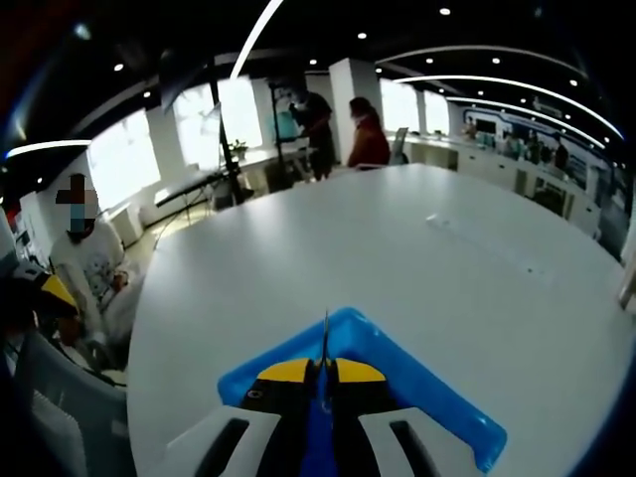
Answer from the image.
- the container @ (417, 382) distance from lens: 12 centimeters
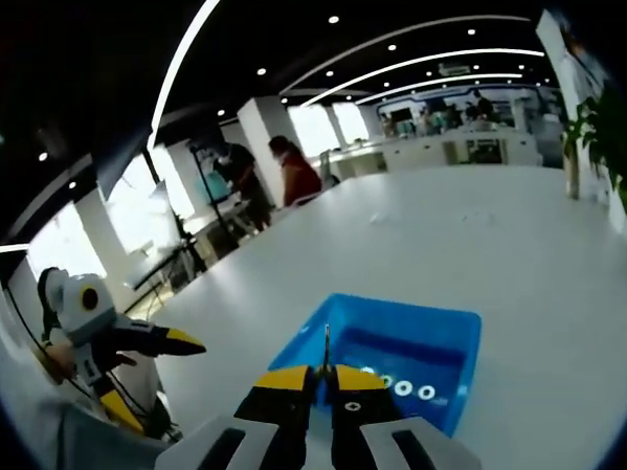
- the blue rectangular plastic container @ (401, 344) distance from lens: 20 centimeters
